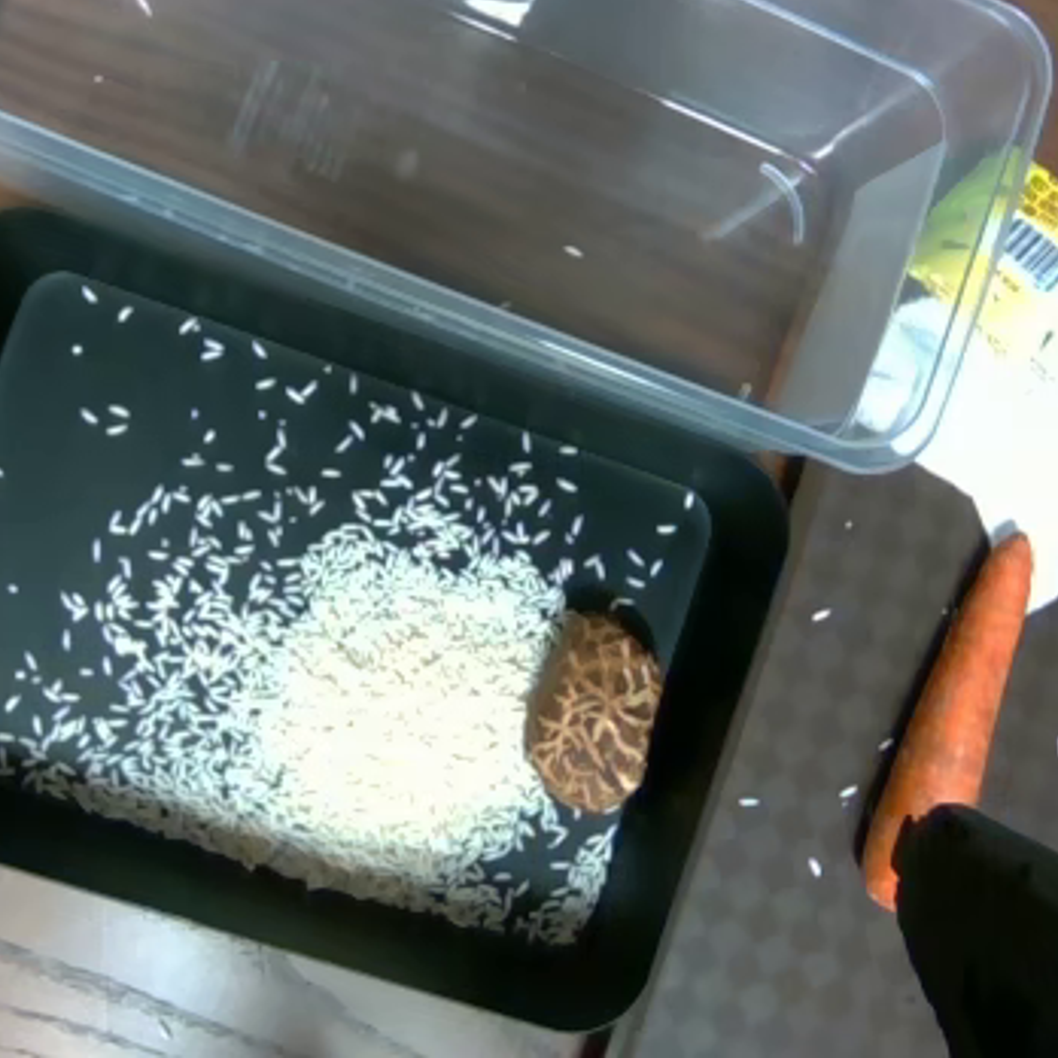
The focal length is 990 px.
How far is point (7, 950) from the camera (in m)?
0.320
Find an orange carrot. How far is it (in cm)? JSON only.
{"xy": [953, 725], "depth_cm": 33.2}
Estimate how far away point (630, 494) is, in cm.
34.3
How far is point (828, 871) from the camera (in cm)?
34.6
